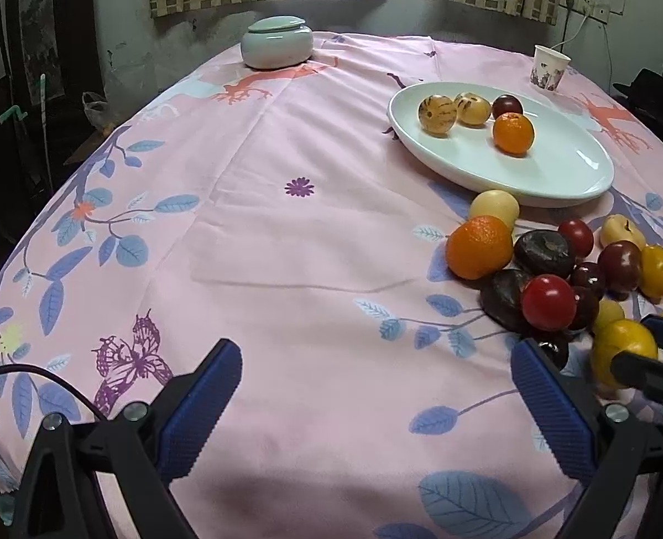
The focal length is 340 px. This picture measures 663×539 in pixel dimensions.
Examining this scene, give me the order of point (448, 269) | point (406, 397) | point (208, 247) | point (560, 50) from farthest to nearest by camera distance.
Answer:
1. point (560, 50)
2. point (208, 247)
3. point (448, 269)
4. point (406, 397)

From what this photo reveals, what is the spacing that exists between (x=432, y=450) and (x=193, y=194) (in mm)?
268

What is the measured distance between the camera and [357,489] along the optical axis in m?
0.125

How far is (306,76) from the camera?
0.484 m

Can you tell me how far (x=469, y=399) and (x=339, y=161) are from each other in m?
0.236

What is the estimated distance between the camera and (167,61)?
3.735 feet

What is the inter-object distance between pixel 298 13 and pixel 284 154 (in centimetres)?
107.4

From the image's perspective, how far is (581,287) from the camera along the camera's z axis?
16.7 centimetres

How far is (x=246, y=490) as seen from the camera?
126mm

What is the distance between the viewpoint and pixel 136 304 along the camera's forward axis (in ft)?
0.665

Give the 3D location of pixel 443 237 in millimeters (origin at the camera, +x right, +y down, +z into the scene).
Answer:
(80, -23, 234)

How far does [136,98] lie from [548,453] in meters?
1.279

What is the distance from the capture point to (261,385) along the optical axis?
0.547ft

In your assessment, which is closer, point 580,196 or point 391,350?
point 391,350

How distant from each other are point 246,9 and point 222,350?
1.372 m

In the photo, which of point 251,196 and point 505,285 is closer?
point 505,285

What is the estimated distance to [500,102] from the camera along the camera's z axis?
1.101 ft

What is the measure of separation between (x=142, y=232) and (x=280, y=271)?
0.129m

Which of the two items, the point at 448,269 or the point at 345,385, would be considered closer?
the point at 345,385

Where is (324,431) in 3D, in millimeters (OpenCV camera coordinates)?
(-5, 76, 147)

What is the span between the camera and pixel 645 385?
0.320ft

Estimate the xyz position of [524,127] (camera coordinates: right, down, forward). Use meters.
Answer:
(0.195, -0.145, 0.286)

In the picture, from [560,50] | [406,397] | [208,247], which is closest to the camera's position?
[406,397]
